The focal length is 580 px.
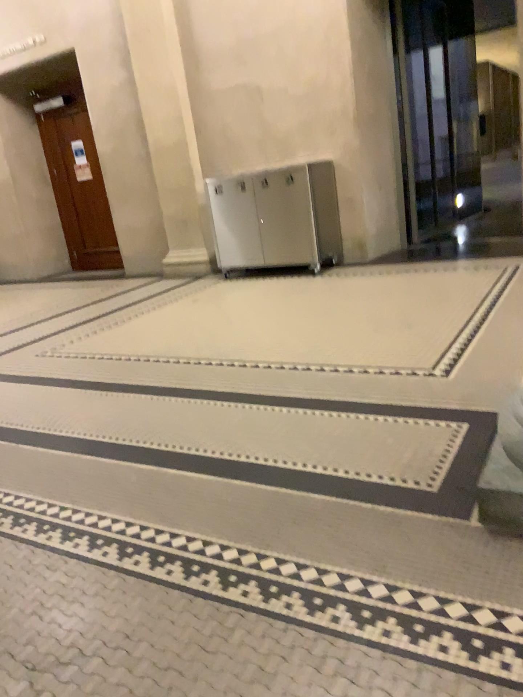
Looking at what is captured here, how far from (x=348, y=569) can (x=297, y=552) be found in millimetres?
166

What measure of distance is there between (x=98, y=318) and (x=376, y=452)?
3467 mm

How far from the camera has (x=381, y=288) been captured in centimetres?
466

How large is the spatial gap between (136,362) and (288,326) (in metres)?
1.02

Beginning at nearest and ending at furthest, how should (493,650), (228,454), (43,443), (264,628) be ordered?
1. (493,650)
2. (264,628)
3. (228,454)
4. (43,443)

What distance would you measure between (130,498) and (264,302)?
9.44 ft

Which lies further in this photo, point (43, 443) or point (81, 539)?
point (43, 443)

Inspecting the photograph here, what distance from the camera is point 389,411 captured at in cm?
239

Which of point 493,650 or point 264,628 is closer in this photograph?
point 493,650

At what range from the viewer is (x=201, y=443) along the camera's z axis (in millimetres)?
2350

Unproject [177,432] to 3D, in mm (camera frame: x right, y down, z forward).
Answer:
(-356, 394, 2486)

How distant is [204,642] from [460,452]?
1078mm

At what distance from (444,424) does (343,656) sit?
3.74 feet

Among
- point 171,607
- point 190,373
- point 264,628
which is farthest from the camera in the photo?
point 190,373

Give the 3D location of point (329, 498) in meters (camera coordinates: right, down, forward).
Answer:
(0.22, 0.50, 1.85)

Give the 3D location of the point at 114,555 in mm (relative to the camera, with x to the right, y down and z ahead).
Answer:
(-432, 636, 1720)

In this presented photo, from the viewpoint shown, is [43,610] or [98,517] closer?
[43,610]

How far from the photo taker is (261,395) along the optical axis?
2783mm

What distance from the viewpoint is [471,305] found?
149 inches

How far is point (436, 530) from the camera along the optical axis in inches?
63.5

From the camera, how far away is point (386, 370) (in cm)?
284

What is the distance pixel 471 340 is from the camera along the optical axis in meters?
3.10

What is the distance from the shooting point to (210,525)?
1.80 metres
